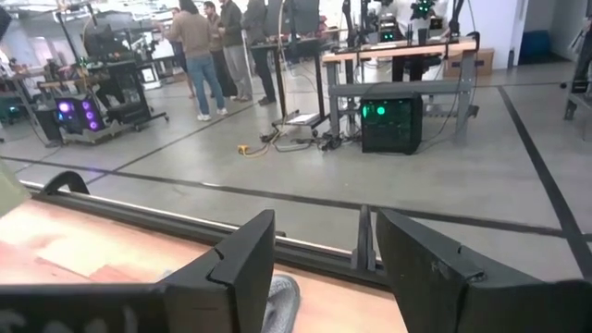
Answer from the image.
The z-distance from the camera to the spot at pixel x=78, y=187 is 0.6m.
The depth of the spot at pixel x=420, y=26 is 2.7m.
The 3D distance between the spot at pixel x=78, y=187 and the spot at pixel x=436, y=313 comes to 0.7m.
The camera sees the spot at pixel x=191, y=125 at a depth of 4.4m.
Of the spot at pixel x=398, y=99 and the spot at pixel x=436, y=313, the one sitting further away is the spot at pixel x=398, y=99.
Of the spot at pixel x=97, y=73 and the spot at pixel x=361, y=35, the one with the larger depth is the spot at pixel x=97, y=73.
